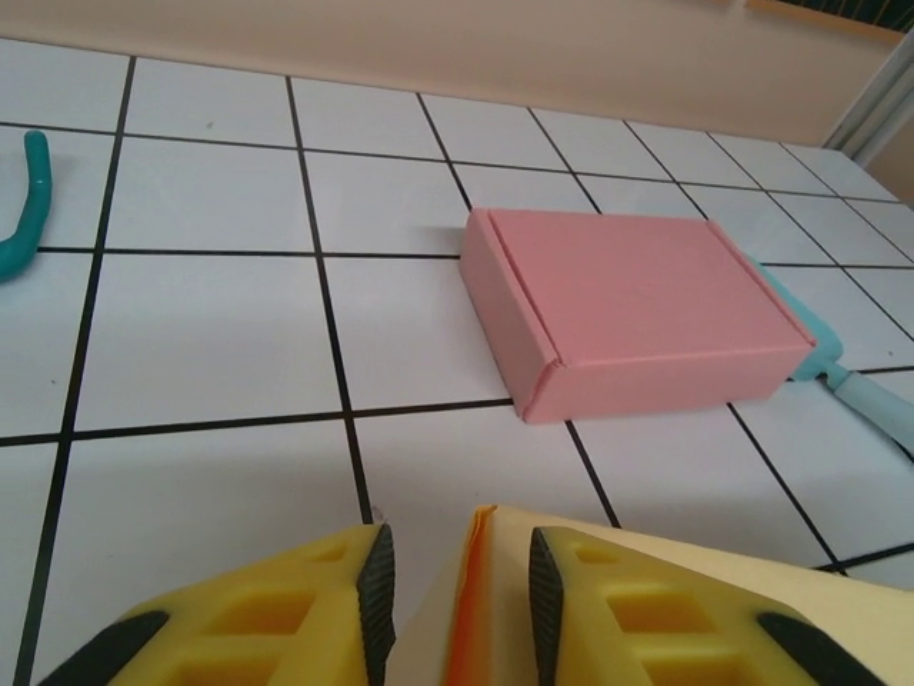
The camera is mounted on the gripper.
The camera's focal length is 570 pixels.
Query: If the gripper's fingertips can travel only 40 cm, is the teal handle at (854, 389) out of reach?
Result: No
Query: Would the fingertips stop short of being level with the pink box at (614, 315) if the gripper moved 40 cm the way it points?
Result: No
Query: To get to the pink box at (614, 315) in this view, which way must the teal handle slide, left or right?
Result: Left
